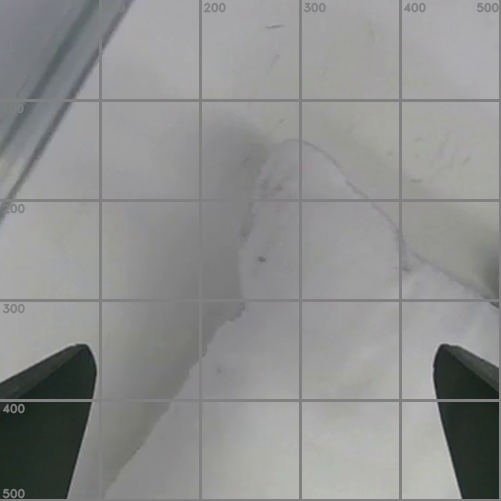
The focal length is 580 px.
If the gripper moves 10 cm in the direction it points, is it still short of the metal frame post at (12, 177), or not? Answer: Yes.
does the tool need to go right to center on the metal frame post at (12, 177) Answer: No.
